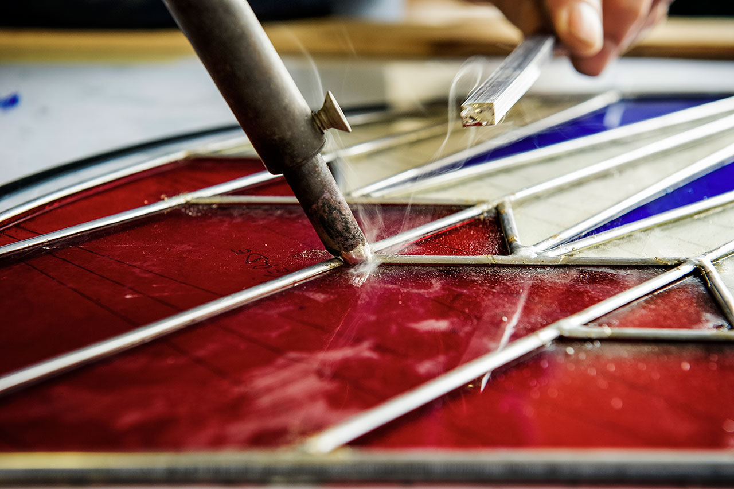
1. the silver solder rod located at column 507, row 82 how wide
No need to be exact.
1 centimetre
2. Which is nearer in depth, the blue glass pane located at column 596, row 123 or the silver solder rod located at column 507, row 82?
the silver solder rod
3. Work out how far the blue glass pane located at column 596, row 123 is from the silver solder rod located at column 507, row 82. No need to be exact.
12 centimetres
